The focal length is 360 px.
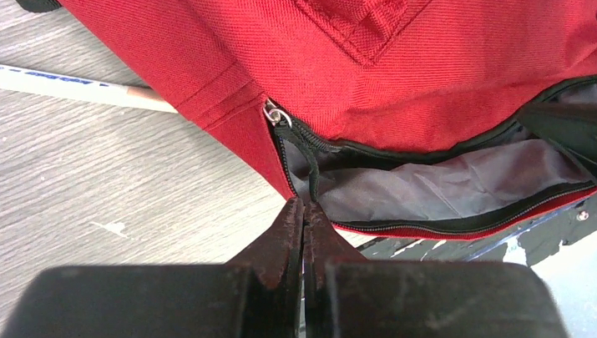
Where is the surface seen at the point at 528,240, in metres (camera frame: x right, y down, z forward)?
(0.222, 0.069, 0.340)

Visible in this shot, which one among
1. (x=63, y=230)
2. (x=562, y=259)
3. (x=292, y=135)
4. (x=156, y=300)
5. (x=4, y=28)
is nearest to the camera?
(x=156, y=300)

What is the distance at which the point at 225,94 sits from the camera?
0.18 m

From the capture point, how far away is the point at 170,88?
19.1 cm

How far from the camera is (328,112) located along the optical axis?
16.0 cm

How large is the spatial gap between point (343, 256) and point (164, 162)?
0.19 meters

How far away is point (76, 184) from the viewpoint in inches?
9.21

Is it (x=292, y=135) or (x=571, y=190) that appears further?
(x=571, y=190)

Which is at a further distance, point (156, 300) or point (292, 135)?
point (292, 135)

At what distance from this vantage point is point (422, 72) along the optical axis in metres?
0.17

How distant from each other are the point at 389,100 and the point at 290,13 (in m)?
0.07

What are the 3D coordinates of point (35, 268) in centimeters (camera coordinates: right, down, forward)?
(-17.4, 6.6, 24.2)

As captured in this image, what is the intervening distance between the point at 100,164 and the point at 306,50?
0.16m

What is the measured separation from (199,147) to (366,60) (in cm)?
13.7

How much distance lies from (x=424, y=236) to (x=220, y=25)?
0.15m

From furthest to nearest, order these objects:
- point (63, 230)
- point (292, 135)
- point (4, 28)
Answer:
point (63, 230), point (4, 28), point (292, 135)

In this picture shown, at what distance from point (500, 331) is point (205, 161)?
23.5 cm

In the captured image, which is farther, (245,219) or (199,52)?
(245,219)

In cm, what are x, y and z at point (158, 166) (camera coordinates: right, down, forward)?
(-9.3, -0.2, 24.3)

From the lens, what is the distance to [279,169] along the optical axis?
0.20m

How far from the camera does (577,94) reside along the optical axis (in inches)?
10.12

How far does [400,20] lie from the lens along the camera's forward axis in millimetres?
148

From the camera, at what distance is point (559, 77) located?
0.24 meters
